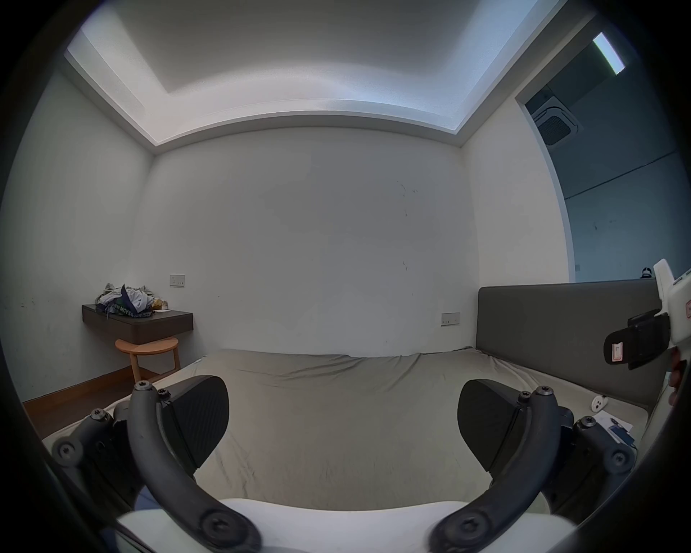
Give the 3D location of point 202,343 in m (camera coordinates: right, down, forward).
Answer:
(-1.121, 0.515, 1.298)

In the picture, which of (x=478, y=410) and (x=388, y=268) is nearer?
(x=478, y=410)

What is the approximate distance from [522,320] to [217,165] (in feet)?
8.460

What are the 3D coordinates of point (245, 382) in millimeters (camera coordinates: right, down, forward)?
(-495, 517, 851)

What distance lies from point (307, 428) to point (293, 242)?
1.152 metres

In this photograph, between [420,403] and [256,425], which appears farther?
[420,403]

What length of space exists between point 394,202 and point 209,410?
159.7 cm

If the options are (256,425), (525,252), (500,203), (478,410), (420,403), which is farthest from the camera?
(500,203)

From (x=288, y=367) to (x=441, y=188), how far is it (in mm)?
1771

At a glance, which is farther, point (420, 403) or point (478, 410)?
point (420, 403)

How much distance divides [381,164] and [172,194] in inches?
74.49

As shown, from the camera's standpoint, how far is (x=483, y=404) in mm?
64

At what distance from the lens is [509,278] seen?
1137mm

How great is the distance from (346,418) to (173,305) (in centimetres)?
159.4

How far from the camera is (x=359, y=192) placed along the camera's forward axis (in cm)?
145.4

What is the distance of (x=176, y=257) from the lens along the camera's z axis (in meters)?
1.319

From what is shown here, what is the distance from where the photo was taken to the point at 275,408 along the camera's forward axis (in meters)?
0.671

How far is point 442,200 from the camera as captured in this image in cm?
150.1

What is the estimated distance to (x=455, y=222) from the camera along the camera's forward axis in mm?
1496

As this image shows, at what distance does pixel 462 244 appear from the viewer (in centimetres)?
148.8

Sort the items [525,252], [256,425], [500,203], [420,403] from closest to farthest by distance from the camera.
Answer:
[256,425], [420,403], [525,252], [500,203]

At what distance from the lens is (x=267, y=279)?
4.481ft

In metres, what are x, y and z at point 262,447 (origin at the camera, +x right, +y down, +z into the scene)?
(-0.246, 0.502, 0.437)
